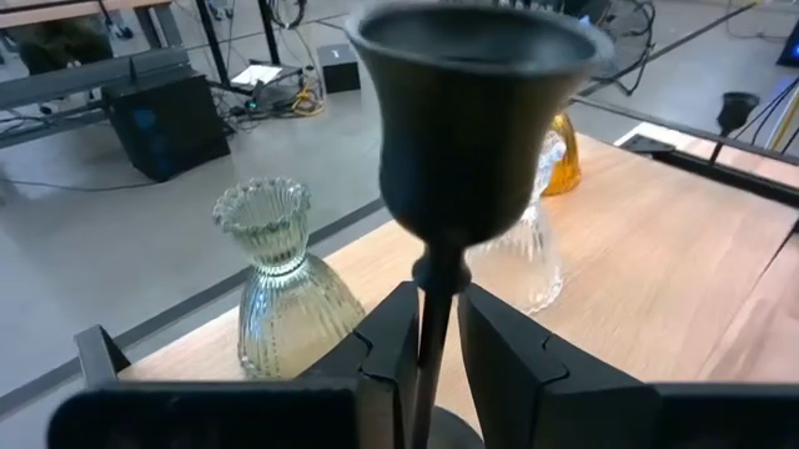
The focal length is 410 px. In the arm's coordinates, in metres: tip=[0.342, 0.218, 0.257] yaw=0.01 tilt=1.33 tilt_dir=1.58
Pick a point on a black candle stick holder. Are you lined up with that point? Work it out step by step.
Black candle stick holder: at (475, 112)
Where the gripper would land if lowered straight down: (440, 298)
Offset right in the image ≈ 0.001 m
Offset up in the image ≈ -0.023 m, ignoring height (the point only appears above the landing spot because of the viewpoint)
Image right, in the arm's axes = (cos(yaw), sin(yaw)) = (cos(0.01), sin(0.01)) = (1.000, 0.010)
Image up, in the arm's axes = (-sin(yaw), cos(yaw)) = (-0.010, 1.000)
Move = offset right · image right + offset up · image up = 0.001 · (1.000, 0.010) + (-0.023) · (-0.010, 1.000) = (0.001, -0.023) m
New position = tip + move = (0.342, 0.218) + (0.001, -0.023) = (0.343, 0.195) m
Distance to move = √(0.001² + (-0.023)²) = 0.023 m
Lined up (within 0.02 m)? 0.023 ≥ 0.02, so no
